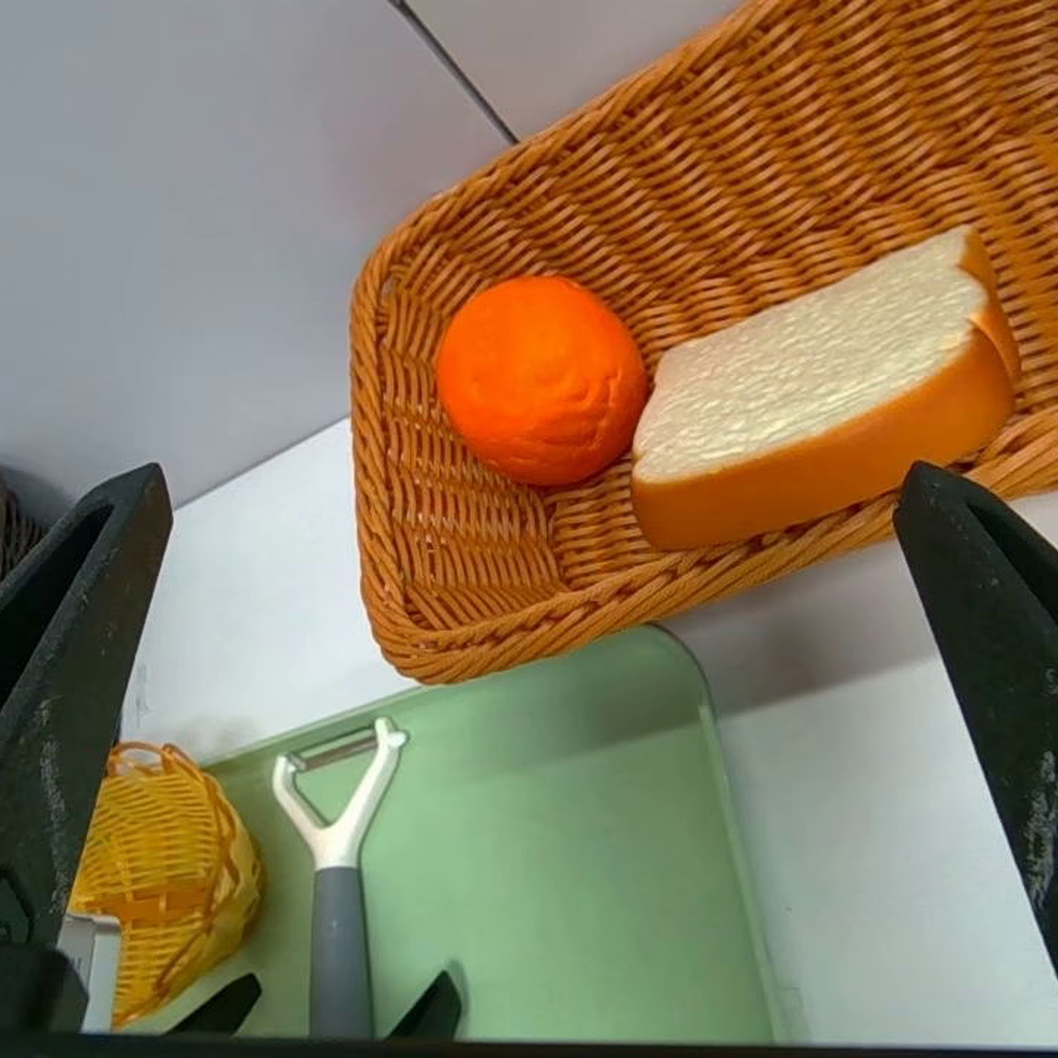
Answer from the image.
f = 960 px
| object width the orange at [540, 372] (m) | 0.069 |
| depth to the orange at [540, 372] (m) | 0.328 |
| the bread slice at [854, 384] depth value (m) | 0.239 |
